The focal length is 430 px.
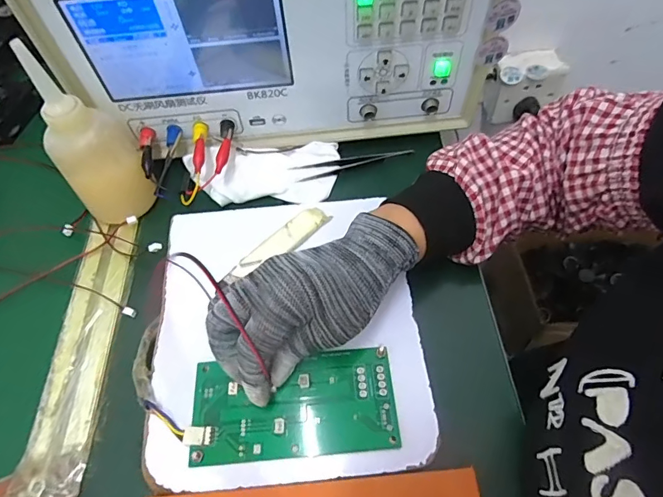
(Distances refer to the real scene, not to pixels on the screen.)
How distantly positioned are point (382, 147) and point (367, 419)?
0.815ft

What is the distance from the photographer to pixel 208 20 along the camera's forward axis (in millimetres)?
313

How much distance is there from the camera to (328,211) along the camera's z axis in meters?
0.374

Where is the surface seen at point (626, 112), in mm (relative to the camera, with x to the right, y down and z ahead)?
(200, -93, 285)

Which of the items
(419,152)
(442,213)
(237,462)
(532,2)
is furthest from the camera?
(532,2)

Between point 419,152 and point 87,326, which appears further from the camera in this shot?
point 419,152

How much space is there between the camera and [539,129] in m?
0.337

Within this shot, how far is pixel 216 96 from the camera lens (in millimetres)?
369

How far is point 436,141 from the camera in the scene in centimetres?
41.8

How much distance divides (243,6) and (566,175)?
27.0 centimetres

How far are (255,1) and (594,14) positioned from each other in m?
0.470

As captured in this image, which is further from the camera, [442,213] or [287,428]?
[442,213]

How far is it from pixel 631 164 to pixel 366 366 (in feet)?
0.716

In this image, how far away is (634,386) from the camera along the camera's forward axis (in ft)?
0.696

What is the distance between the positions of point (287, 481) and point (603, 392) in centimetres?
18.7

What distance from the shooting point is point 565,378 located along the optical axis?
254mm

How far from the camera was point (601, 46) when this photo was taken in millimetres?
571

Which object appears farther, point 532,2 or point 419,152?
point 532,2

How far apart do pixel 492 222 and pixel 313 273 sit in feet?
0.513

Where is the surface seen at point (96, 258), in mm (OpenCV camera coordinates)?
(-208, 8, 379)

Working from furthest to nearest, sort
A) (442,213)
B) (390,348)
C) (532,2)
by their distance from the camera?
1. (532,2)
2. (442,213)
3. (390,348)

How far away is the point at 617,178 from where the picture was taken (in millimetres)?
282

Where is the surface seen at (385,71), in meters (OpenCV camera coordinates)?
(0.047, -0.153, 0.361)
